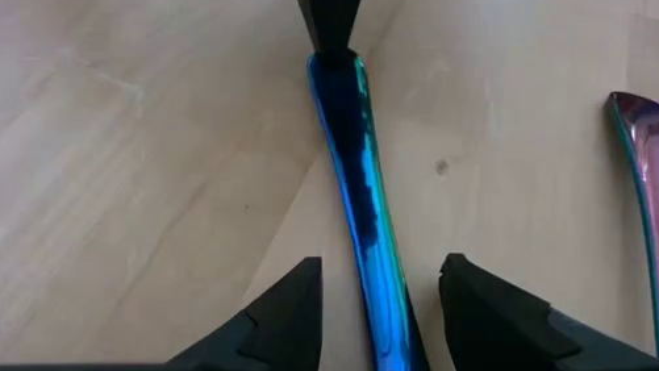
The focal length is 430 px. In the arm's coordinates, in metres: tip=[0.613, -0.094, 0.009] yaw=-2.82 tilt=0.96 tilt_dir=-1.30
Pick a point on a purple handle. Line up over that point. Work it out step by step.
Purple handle: pixel (651, 199)
Going straight down, the gripper lands at: (379, 272)
Offset right in the picture ≈ 0.084 m
Offset up in the picture ≈ 0.026 m
Picture right, in the arm's axes = (cos(yaw), sin(yaw)) = (cos(-2.82), sin(-2.82)) = (-0.949, -0.316)
Picture up, in the arm's axes = (-sin(yaw), cos(yaw)) = (0.316, -0.949)
Move = offset right × picture right + offset up × picture up = 0.084 × (-0.949, -0.316) + 0.026 × (0.316, -0.949) = (-0.071, -0.051) m
Target = tip + move = (0.613, -0.094) + (-0.071, -0.051) = (0.542, -0.145) m
Length of the move = √((-0.071)² + (-0.051)²) = 0.087 m
Lined up before moving (within 0.02 m)? 0.087 ≥ 0.02, so no
